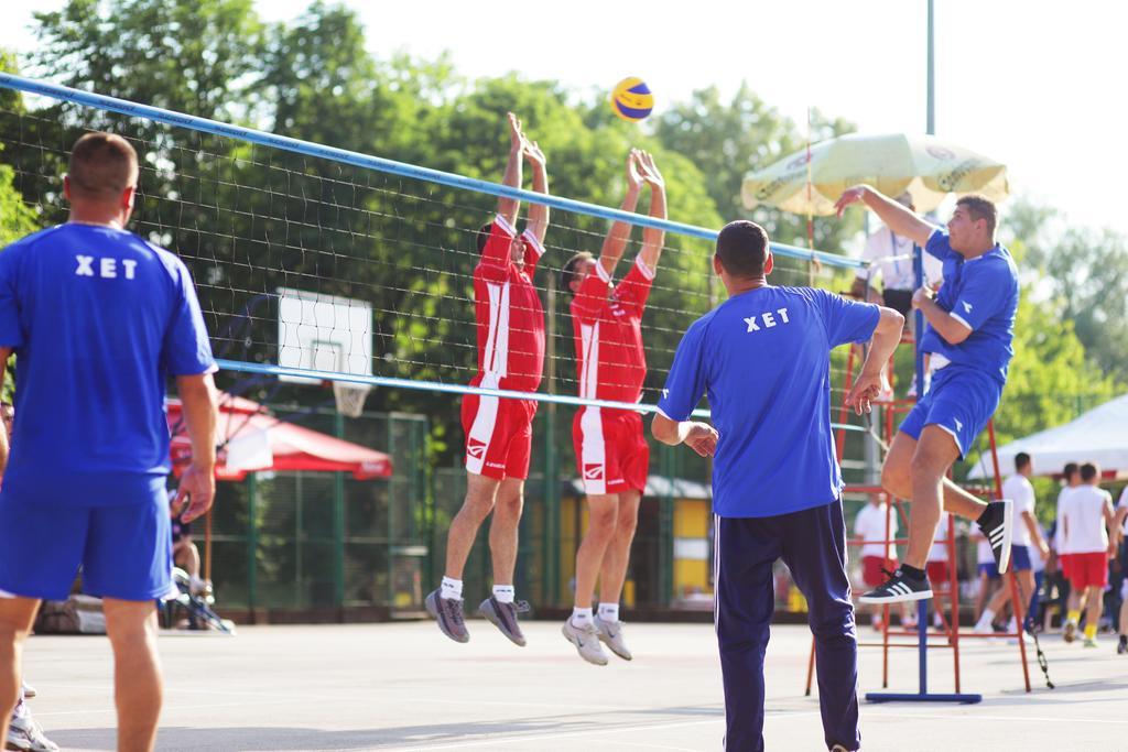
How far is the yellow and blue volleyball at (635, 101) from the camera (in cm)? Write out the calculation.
Opposite edges: (632, 76), (632, 121)
True size: about 28.9 cm
Size in the image = 121 - 76 = 45 px
Focal length: about 1620 px
Depth = focal length * true size / size in the image = 1620 * 28.9 / 45 = 1040.4 cm
